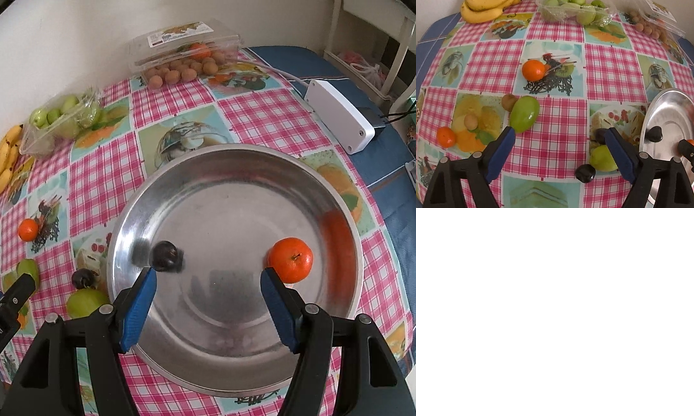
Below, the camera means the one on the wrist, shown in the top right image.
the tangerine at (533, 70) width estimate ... 39 mm
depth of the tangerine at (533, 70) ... 194 mm
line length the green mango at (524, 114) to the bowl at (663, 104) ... 253 mm
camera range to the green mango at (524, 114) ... 162 mm
